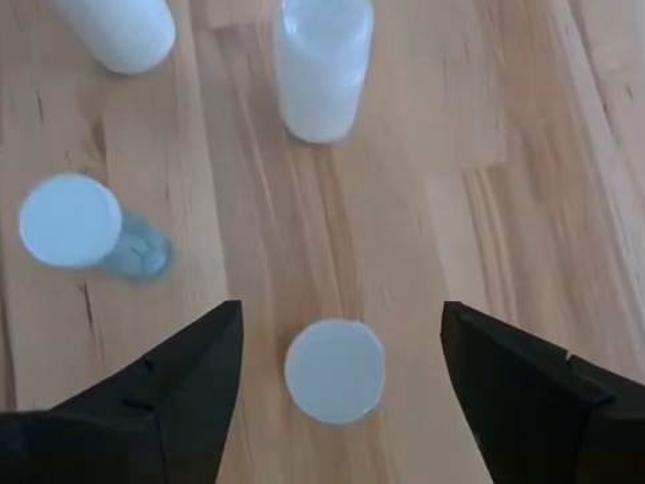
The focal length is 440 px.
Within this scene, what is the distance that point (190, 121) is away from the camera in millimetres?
186

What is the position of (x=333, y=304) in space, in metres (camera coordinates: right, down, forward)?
(0.004, 0.025, 0.172)

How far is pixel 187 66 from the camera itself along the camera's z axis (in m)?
0.191

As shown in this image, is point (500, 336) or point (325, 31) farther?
point (325, 31)

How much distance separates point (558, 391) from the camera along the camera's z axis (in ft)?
0.214

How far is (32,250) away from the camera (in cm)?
11.3

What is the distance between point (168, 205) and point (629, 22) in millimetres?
222

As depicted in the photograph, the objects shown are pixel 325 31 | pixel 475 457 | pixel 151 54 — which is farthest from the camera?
pixel 151 54

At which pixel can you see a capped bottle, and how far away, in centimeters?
(332, 370), 11.1 centimeters

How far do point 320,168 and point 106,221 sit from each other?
9.2cm

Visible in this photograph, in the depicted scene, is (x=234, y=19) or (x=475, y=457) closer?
(x=475, y=457)

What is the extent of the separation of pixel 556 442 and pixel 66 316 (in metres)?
0.169

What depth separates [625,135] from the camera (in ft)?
0.627

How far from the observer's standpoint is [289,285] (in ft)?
0.566

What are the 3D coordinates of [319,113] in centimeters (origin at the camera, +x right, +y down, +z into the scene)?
(-0.2, -4.8, 16.1)

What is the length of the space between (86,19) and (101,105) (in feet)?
0.129

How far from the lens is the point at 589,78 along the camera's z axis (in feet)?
0.644

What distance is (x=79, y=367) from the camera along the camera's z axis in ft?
0.533
